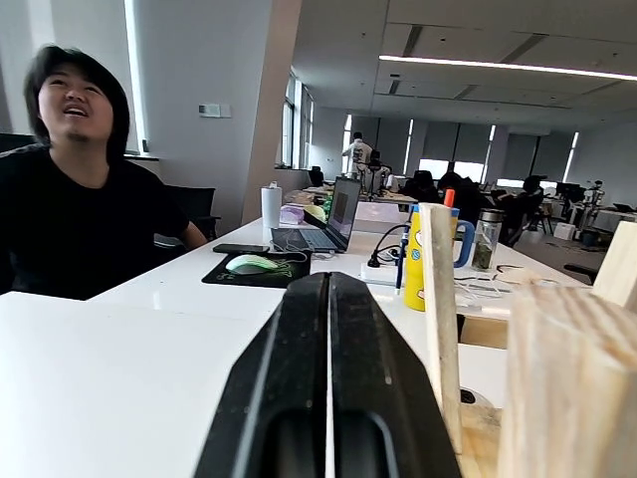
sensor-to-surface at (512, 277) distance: 851 mm
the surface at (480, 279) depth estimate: 833 mm
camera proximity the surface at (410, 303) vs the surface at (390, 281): the surface at (410, 303)
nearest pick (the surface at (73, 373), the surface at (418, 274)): the surface at (73, 373)
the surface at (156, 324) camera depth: 478 mm
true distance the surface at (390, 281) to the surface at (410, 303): 124 mm
